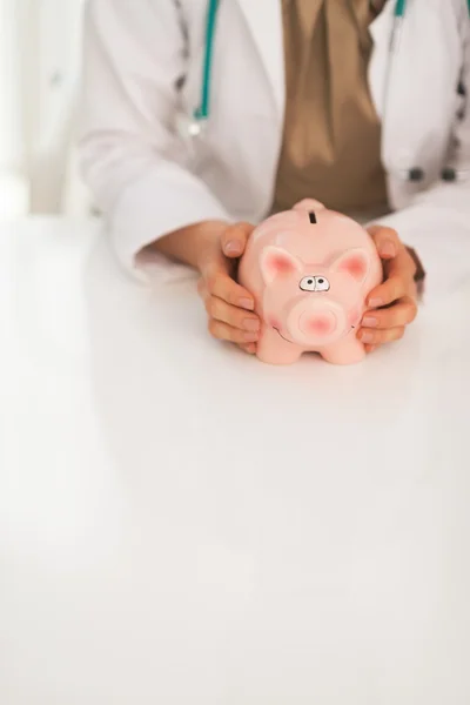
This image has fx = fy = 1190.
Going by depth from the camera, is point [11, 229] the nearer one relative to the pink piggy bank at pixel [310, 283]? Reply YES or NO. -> NO
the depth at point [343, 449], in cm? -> 84.8 centimeters
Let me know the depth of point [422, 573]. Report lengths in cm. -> 74.8 centimeters
